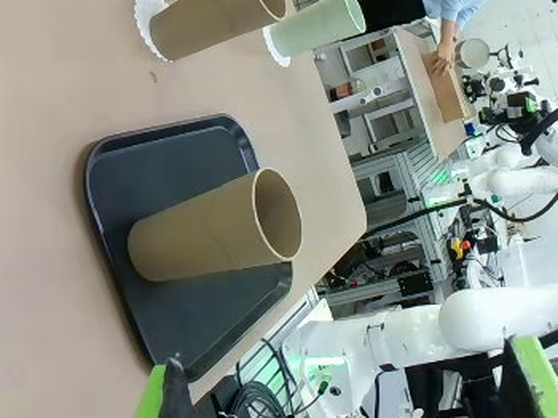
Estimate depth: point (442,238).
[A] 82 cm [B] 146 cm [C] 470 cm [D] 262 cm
D
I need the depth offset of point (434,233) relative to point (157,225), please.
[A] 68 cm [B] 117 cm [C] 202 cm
C
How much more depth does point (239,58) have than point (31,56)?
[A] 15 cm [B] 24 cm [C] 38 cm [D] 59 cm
C
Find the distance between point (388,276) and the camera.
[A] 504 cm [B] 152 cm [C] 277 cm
C
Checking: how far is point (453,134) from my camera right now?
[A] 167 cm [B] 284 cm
B
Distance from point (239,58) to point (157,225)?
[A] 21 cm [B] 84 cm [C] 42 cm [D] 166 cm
C
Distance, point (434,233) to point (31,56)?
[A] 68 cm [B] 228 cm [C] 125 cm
B
